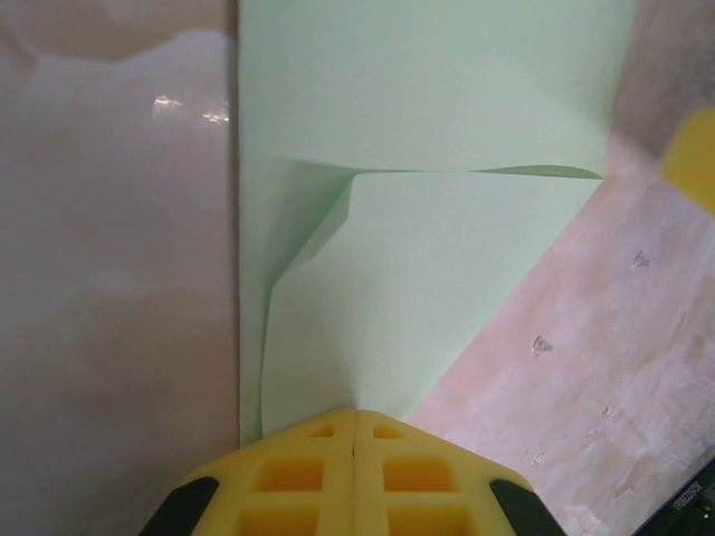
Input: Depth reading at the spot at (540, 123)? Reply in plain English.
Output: The distance from the camera to the spot at (540, 123) is 96 mm.
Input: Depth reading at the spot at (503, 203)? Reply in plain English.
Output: The distance from the camera to the spot at (503, 203) is 97 mm.
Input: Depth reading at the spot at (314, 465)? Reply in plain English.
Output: The distance from the camera to the spot at (314, 465) is 71 mm.
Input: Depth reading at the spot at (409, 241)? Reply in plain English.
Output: The distance from the camera to the spot at (409, 241) is 86 mm.
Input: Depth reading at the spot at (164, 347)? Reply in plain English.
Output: The distance from the camera to the spot at (164, 347) is 66 mm.
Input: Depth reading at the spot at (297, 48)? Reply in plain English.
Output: The distance from the camera to the spot at (297, 48) is 61 mm.
